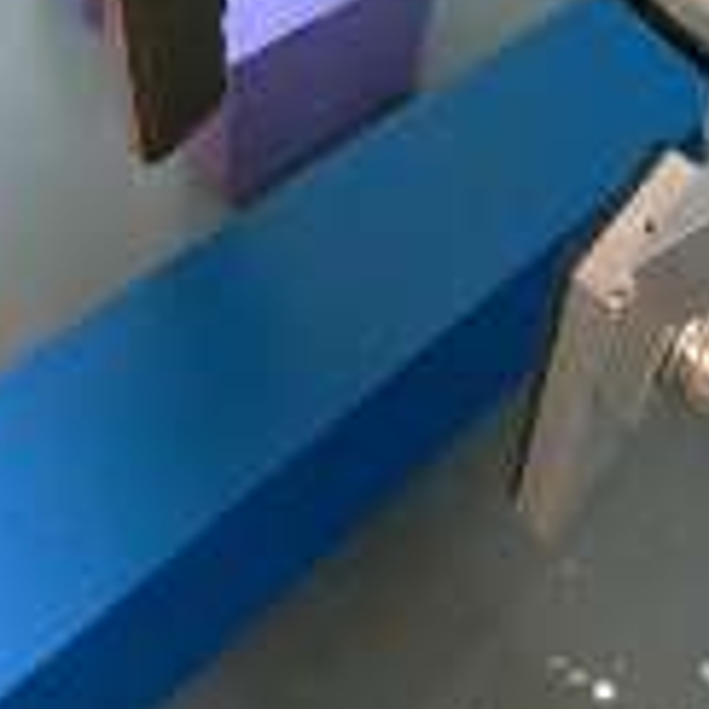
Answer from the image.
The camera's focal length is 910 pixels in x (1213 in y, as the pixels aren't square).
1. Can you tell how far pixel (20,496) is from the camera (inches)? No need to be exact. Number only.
5
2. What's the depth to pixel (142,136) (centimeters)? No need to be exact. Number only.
17
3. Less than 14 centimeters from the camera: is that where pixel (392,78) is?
no
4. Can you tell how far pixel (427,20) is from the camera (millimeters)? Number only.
243
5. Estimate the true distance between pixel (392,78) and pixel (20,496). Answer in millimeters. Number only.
146
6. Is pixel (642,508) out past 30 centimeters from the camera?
no
